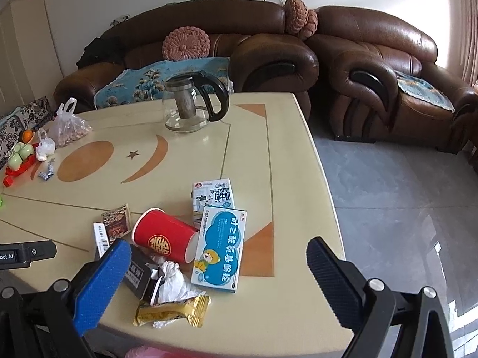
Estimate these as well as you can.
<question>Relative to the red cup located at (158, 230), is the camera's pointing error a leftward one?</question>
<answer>No</answer>
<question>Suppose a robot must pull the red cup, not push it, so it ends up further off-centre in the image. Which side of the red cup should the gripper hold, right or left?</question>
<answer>Left</answer>
